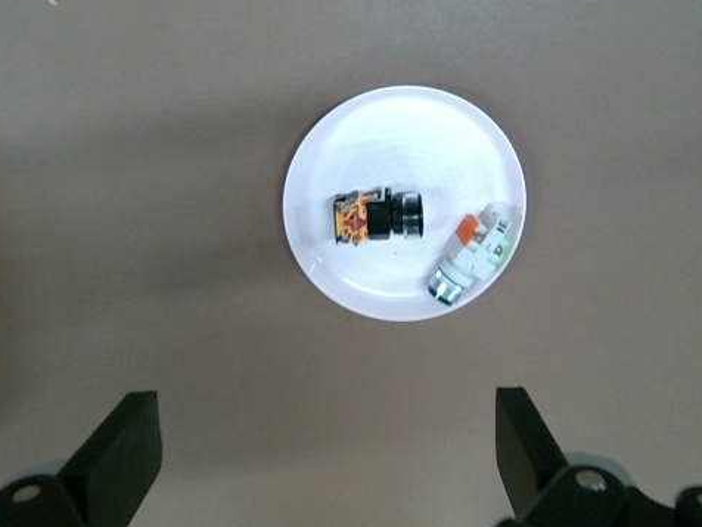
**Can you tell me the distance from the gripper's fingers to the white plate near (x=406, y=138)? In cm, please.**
About 29.3 cm.

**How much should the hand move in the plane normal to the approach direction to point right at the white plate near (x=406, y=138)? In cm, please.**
4.5 cm right, then 6.8 cm up.

